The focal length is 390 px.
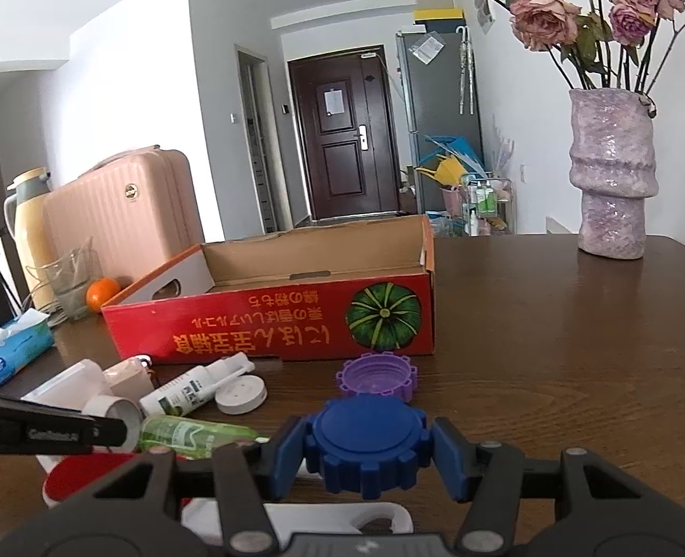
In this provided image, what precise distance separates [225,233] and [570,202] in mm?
2490

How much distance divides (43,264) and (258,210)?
304.7 cm

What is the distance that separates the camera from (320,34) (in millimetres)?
4186

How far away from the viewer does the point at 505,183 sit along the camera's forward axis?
189.4 centimetres

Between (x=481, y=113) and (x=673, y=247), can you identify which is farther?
(x=481, y=113)

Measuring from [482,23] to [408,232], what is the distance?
216.1 cm

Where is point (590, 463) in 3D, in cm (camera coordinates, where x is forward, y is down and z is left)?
(6.9, 4.1, -5.7)

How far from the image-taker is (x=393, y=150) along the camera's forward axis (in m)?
4.596

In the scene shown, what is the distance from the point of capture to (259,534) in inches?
2.12

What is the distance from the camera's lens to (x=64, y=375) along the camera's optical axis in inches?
9.22

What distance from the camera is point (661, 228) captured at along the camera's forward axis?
1.917 ft

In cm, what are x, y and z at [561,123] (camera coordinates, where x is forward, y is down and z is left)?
(112.3, -55.9, -72.7)

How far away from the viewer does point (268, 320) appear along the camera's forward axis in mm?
320

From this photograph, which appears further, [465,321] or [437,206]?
[437,206]

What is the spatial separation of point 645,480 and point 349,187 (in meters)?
4.880

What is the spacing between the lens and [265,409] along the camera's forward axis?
27.3 centimetres

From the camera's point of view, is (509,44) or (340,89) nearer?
(509,44)

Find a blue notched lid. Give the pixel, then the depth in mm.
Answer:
(367, 441), 116 mm
